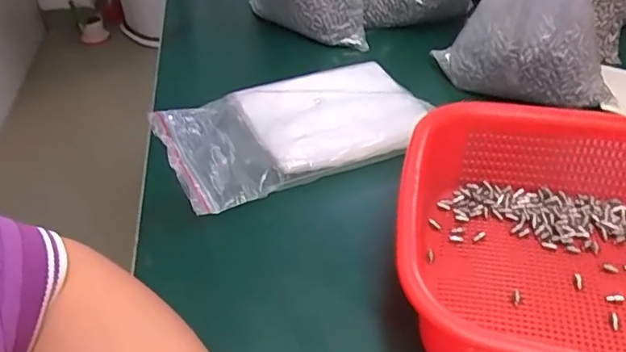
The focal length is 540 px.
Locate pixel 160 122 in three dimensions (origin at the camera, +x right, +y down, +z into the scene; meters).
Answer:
(-0.138, -0.049, 0.490)

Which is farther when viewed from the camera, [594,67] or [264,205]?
[594,67]

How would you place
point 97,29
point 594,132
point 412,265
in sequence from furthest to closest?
point 97,29 → point 594,132 → point 412,265

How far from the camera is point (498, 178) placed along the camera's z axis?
41.4cm

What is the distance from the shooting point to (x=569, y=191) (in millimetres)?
406

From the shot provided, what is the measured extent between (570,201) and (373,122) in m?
0.165

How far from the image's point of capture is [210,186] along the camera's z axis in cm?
42.7

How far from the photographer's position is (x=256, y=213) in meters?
0.408

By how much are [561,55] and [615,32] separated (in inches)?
5.40

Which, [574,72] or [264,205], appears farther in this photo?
[574,72]

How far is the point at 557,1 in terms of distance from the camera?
44.2cm

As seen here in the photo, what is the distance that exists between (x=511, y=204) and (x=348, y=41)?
29.0 centimetres

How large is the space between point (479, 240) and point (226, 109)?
0.259 m

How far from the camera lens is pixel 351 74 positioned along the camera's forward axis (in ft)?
1.770

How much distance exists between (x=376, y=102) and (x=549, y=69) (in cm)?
15.3

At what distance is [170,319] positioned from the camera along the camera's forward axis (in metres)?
0.298

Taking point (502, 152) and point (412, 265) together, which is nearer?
point (412, 265)

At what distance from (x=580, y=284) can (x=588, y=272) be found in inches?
0.56

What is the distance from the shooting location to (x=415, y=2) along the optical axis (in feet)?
1.977

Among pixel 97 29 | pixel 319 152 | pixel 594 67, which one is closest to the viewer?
pixel 319 152

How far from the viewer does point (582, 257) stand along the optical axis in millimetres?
363

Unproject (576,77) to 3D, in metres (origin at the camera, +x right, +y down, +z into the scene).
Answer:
(0.235, -0.088, 0.481)

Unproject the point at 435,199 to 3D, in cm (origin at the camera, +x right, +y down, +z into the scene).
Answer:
(9.1, 1.7, 40.1)
